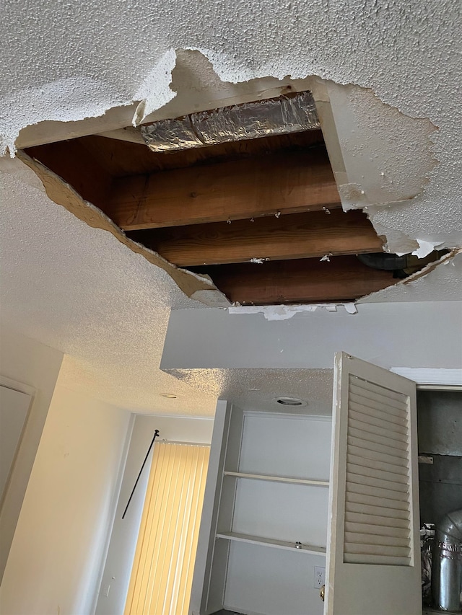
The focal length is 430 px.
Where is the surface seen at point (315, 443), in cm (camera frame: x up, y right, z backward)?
(-77, 48, -246)

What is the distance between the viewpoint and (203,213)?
4.15 feet

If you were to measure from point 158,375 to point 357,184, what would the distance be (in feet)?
7.40

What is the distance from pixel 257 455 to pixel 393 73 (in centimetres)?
221

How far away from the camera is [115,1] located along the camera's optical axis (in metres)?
0.67

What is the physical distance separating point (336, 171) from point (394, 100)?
223mm

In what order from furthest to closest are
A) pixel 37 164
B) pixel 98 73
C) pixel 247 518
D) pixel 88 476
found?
pixel 88 476 → pixel 247 518 → pixel 37 164 → pixel 98 73

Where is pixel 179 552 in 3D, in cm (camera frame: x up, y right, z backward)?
(-219, -46, -387)

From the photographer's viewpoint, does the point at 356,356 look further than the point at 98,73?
Yes

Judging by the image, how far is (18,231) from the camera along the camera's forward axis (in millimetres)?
1446

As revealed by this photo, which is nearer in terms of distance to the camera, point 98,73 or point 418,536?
point 98,73

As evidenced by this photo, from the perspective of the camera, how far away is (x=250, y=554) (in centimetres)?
235

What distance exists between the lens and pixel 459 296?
151 cm

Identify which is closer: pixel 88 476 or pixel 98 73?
pixel 98 73

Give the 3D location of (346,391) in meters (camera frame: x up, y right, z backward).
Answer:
(-0.26, 0.36, -1.34)

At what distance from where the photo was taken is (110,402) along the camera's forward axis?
4.39 meters

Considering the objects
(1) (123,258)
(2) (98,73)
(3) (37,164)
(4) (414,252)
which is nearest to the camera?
(2) (98,73)

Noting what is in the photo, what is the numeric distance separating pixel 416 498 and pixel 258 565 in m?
1.22

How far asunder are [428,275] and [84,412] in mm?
3582

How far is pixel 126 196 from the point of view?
1366mm

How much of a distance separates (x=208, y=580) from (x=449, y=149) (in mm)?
2160

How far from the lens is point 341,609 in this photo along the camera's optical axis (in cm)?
114

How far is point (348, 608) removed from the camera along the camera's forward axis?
3.78ft
